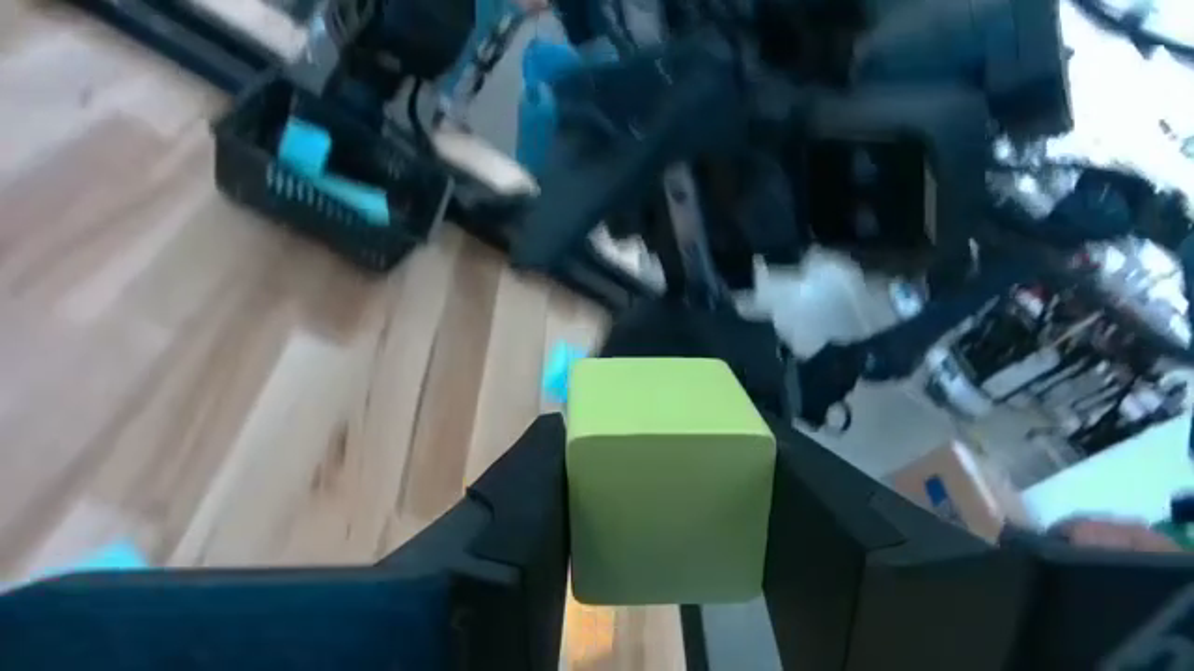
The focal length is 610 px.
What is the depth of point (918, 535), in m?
0.06
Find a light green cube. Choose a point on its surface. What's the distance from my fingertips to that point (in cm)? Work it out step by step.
Where the fingertips would meet: at (657, 447), depth ≈ 11.0 cm
Light green cube: at (668, 435), depth ≈ 8.6 cm
Ahead = object depth − fingertip depth = 8.6 − 11.0 = -2.4 cm
Right of the fingertips ≈ 0.0 cm
Down from the fingertips ≈ -0.6 cm
Distance = √(ahead² + right² + down²) = √((-2.4)² + 0.0² + (-0.6)²) = 2.5 cm
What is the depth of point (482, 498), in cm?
7.3
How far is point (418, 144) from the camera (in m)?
0.52
